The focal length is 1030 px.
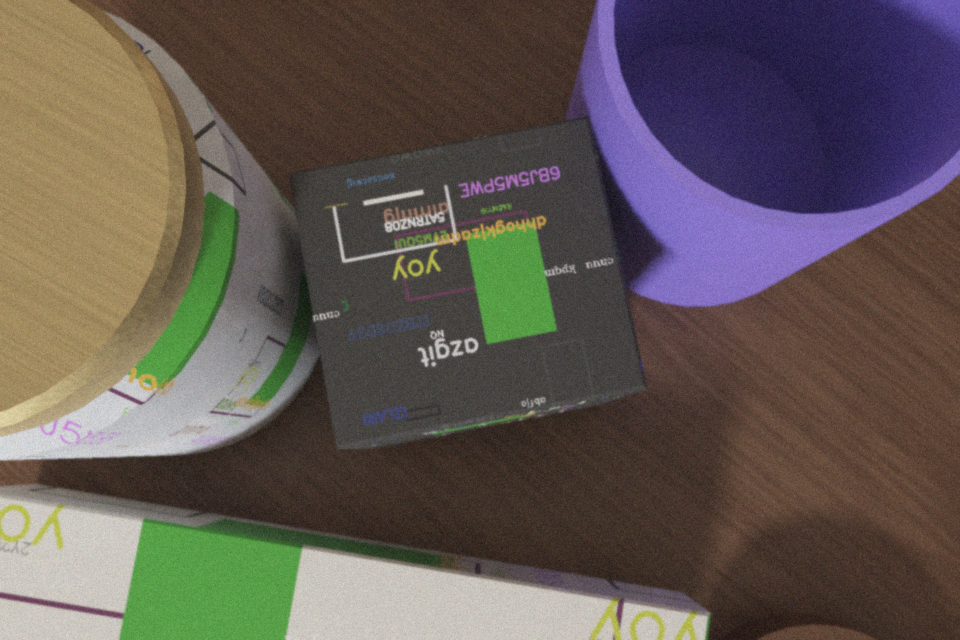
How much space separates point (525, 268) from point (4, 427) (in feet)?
0.341

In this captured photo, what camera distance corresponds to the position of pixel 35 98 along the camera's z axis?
0.528 ft

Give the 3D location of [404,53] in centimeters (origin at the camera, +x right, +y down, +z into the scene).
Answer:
(-2.2, -7.9, 30.5)

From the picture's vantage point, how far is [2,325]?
0.156 metres

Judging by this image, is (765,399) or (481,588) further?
(765,399)

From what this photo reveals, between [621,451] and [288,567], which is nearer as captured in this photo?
[288,567]

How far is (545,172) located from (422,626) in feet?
0.372

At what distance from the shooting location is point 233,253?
18.0 centimetres

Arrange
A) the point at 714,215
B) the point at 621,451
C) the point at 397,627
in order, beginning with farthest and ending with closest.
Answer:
the point at 621,451 → the point at 397,627 → the point at 714,215

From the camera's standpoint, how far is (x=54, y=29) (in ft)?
0.532

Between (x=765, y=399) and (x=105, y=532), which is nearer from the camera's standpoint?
(x=105, y=532)

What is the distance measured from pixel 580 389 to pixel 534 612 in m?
0.068

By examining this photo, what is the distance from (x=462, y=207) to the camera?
21.6 cm

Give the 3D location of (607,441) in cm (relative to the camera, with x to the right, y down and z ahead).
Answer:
(3.6, 3.4, 29.1)

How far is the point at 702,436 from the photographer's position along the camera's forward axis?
0.291m

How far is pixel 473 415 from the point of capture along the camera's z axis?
21.1 centimetres

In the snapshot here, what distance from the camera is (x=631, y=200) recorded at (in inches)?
8.80

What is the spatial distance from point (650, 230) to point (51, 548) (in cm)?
16.3

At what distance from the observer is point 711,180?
0.296m

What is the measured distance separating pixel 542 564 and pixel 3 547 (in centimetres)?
13.9

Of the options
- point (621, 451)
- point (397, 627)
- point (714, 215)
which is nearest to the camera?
point (714, 215)

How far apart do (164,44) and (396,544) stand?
0.532 ft

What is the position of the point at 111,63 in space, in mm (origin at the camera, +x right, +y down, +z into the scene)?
(-58, -40, 162)
